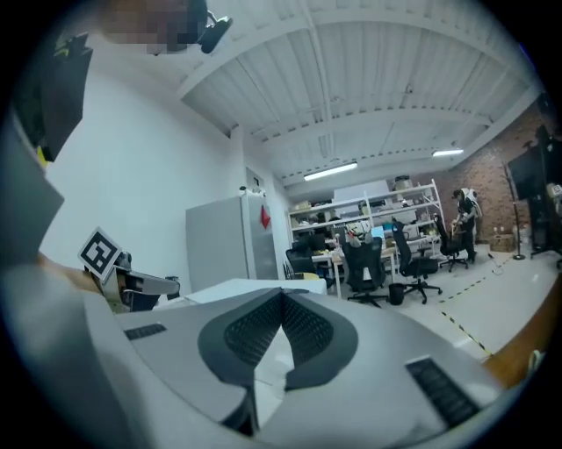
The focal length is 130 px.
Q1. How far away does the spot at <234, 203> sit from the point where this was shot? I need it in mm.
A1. 801 millimeters

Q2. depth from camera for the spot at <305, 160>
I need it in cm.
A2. 295.5 centimeters

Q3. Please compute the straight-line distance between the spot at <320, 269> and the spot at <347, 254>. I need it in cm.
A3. 79.8 centimeters

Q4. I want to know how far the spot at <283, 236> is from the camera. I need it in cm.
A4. 299.7 centimeters

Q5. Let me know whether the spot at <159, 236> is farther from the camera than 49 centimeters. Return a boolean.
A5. true

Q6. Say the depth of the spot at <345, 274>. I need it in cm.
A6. 173.0 centimeters

